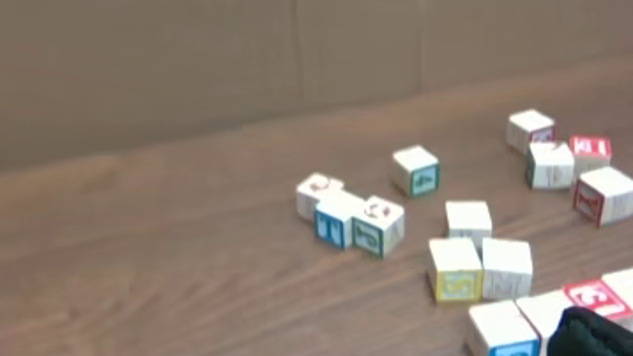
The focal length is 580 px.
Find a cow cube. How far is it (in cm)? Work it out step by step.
Location: (605, 195)
Edges: (580, 179), (632, 214)
Size in the image = sqrt((632 - 580)**2 + (214 - 179)**2) = 63 px
Physical size ~ 4.7 cm
Depth = focal length * physical size / size in the image = 580 * 4.7 / 63 = 43.3 cm
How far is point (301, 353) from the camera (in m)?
0.379
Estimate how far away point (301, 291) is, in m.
0.428
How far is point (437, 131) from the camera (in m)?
0.609
